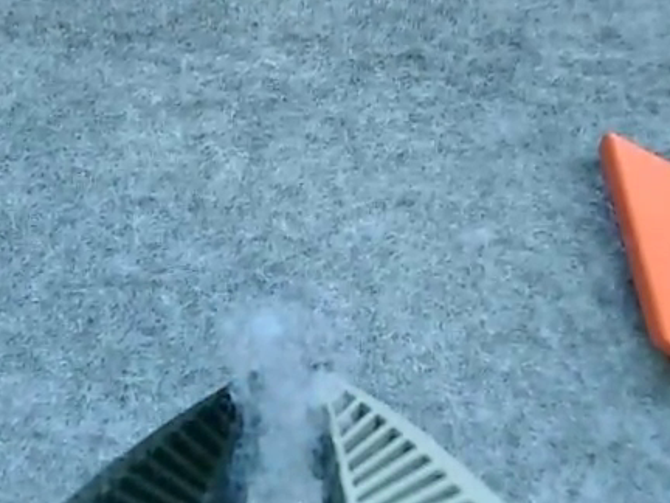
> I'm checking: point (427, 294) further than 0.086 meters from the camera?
Yes.
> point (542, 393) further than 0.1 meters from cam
Yes.
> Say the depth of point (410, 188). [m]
0.18 meters.
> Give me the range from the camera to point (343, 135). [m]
0.18 meters.
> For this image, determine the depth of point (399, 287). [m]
0.17 meters.
